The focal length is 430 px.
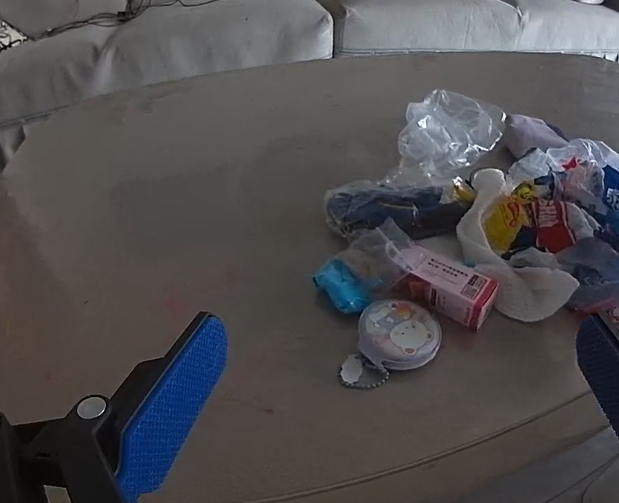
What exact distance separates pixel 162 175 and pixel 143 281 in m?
0.170

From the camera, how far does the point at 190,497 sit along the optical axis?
22.4cm

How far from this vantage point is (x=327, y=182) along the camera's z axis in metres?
0.451

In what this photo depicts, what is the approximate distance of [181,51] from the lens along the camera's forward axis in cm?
120.5

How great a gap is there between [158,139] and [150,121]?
0.070m

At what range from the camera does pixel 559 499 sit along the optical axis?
0.510 m

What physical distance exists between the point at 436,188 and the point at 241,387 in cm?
22.8

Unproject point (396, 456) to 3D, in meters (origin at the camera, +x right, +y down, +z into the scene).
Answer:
(0.047, 0.125, 0.235)

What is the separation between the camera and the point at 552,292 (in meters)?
0.278

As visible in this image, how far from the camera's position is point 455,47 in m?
1.361

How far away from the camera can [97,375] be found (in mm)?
291

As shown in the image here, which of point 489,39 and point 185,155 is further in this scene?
point 489,39

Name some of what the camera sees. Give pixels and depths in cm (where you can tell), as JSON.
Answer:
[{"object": "grey sofa", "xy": [257, 15], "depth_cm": 122.3}, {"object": "colourful plastic bag", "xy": [578, 217], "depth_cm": 29.6}, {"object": "pink carton", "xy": [452, 283], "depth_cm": 29.2}, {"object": "oval grey table", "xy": [118, 238], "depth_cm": 40.6}, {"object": "round cartoon pouch", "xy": [400, 336], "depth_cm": 28.4}, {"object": "clear plastic bag", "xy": [445, 134]}]

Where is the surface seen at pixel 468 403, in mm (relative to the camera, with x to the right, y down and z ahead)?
(99, 102, 254)

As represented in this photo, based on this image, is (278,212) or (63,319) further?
(278,212)

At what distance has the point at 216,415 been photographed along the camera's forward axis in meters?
0.266

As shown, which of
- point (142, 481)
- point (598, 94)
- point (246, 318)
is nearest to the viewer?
point (142, 481)

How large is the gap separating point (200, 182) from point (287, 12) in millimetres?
1042
